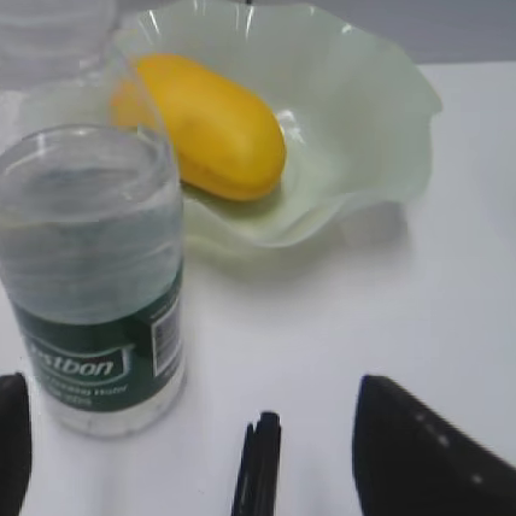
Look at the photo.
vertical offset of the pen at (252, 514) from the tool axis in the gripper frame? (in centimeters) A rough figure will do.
down by 8 cm
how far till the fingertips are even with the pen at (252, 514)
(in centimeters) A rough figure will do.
approx. 6 cm
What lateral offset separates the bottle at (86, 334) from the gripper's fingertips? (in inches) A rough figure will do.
left by 1 in
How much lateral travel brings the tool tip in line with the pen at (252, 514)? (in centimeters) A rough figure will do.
right by 2 cm
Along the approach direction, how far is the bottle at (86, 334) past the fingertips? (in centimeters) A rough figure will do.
approx. 5 cm
